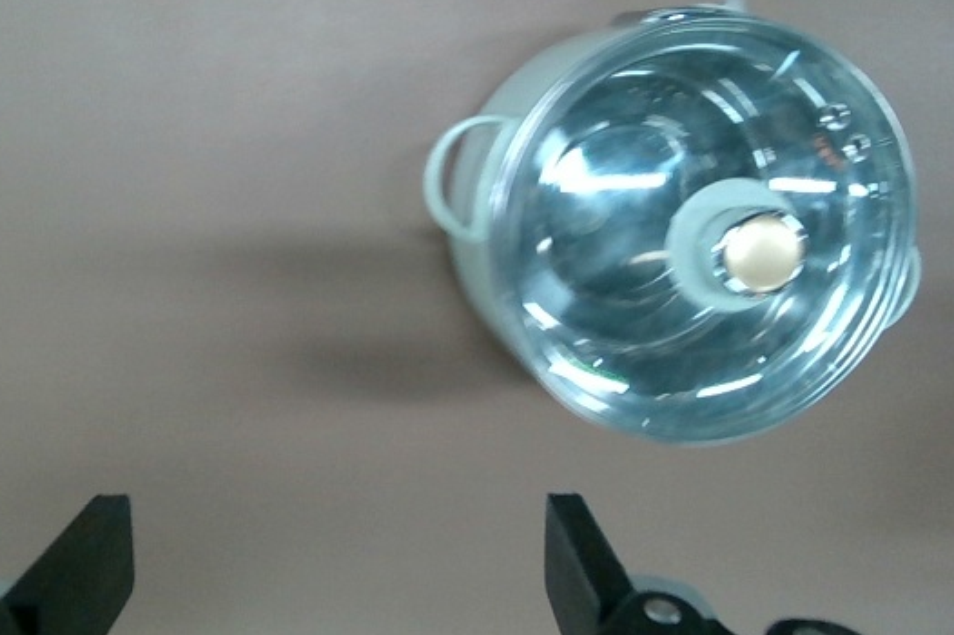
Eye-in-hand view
TCP vertical move in camera frame for the lid: Up.
end effector lateral offset to the beige knob: Right by 19.0 centimetres.
the lid horizontal side vs hand: Right.
measured depth of the lid: 34.7 centimetres.
Vertical TCP aim correction toward the beige knob (wrist cam): Up.
